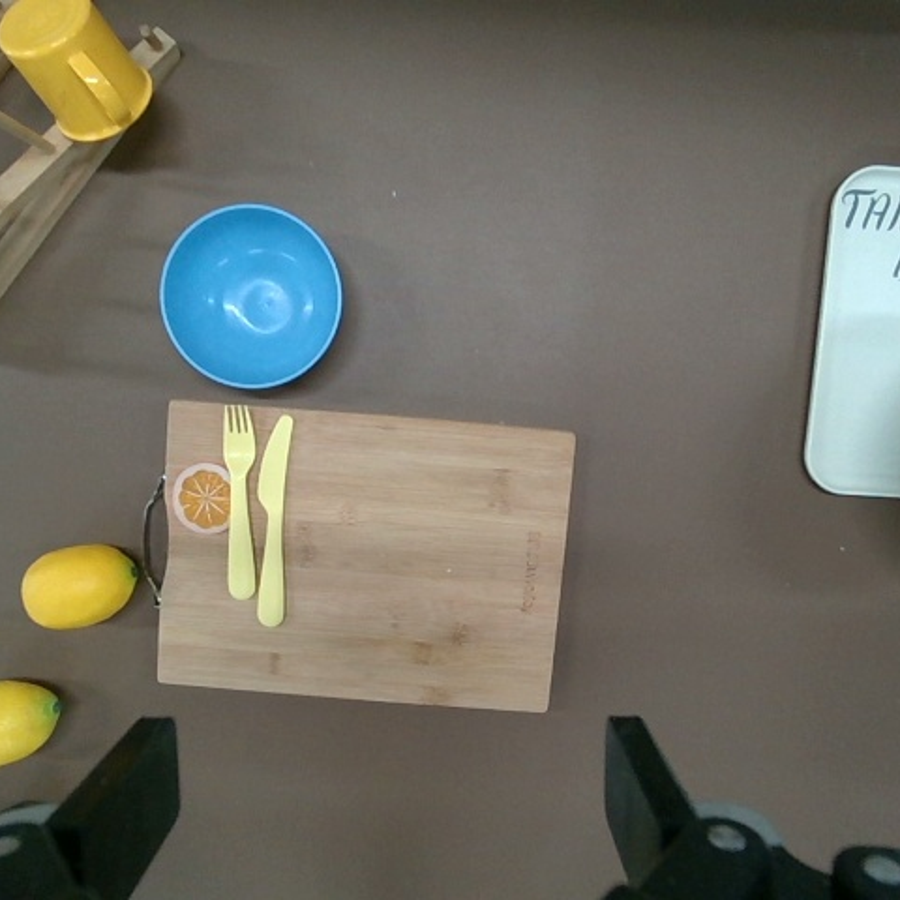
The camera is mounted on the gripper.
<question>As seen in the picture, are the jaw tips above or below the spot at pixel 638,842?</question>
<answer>above</answer>
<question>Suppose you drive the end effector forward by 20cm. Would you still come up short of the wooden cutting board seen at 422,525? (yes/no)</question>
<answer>yes</answer>
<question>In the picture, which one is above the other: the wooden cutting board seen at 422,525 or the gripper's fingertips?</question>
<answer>the wooden cutting board seen at 422,525</answer>
